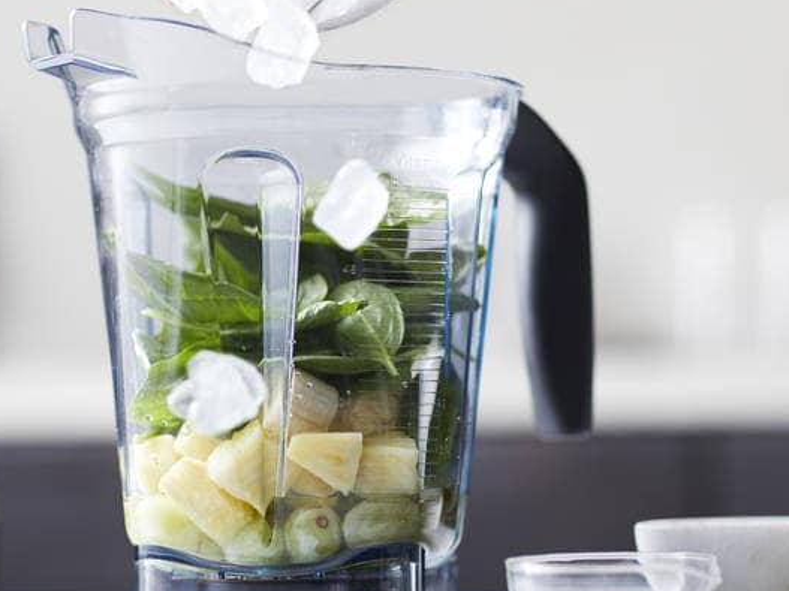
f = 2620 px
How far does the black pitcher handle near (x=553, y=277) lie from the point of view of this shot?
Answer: 118.7 centimetres
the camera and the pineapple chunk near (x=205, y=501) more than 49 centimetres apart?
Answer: yes
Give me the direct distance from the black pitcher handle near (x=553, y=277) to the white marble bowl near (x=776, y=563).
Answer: 17.0 centimetres
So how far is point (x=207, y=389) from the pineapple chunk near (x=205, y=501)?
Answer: 4.5 centimetres
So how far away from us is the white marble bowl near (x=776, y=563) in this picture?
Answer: 110.8 centimetres
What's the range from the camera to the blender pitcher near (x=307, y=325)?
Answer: 105.8 centimetres
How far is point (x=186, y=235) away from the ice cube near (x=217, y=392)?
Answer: 7.0 centimetres
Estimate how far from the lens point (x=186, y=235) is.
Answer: 107.9 centimetres
